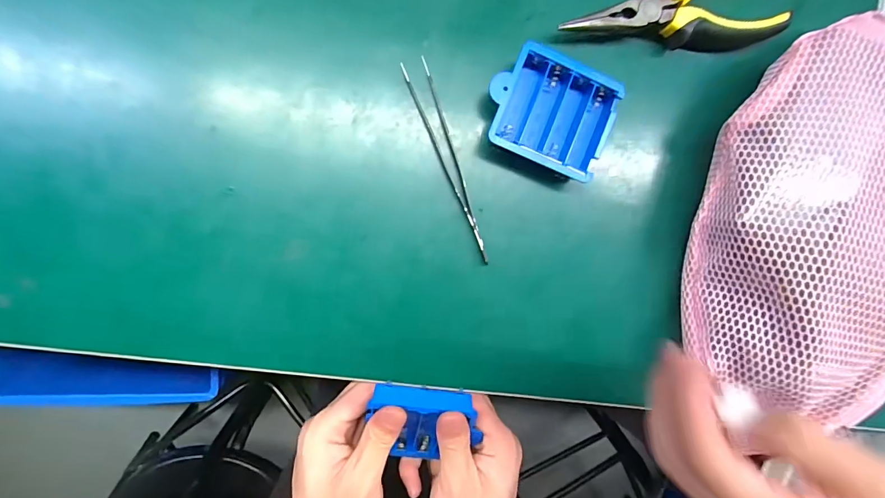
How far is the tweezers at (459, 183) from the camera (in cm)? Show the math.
Opposite edges: (402, 62), (486, 264)
True size parallel to the image plane ≈ 13.8 cm
Size in pixels = √((486 − 402)² + (264 − 62)²) = 219 px
Focal length ≈ 410 px
Distance = focal length × true size ÷ size in pixels = 410 × 13.8 ÷ 219 = 25.8 cm
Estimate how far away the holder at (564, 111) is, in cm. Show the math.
Opposite edges: (490, 81), (609, 134)
True size parallel to the image plane ≈ 8.1 cm
Size in pixels = √((609 − 490)² + (134 − 81)²) = 130 px
Distance = focal length × true size ÷ size in pixels = 410 × 8.1 ÷ 130 = 25.5 cm
